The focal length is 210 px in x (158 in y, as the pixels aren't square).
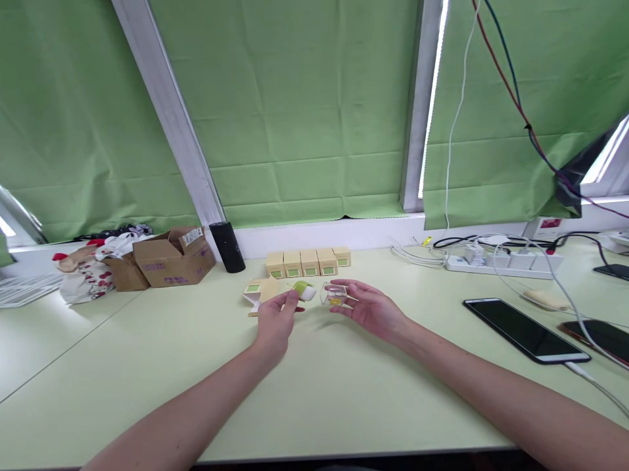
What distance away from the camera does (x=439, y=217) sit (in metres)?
0.78

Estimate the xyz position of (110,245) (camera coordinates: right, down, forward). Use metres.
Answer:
(-0.643, 0.041, 0.616)

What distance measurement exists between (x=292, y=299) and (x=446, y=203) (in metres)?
0.69

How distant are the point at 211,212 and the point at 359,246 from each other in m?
0.58

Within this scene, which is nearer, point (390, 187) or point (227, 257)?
point (227, 257)

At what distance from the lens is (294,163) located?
738 mm

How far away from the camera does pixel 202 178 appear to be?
0.69m

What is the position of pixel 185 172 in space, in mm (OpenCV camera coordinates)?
(-442, -285, 681)

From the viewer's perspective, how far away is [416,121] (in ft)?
2.19

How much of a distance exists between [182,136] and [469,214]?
102.9 cm

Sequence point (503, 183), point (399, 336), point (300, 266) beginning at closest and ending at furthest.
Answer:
point (399, 336)
point (300, 266)
point (503, 183)

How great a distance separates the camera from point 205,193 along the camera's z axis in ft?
2.35

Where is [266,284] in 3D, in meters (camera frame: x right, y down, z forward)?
(-0.123, 0.166, 0.530)

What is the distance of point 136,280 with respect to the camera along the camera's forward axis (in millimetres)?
605

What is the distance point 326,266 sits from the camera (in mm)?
624

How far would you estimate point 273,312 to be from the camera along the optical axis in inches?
14.07

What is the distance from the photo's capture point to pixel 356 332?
0.42 metres

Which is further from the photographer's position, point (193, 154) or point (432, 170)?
point (432, 170)

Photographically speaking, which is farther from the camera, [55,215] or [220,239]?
[55,215]

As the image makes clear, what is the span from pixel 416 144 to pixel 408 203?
0.867 ft

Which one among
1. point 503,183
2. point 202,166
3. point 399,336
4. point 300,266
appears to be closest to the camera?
point 399,336

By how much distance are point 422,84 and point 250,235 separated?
802mm

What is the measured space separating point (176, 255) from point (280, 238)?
0.34m
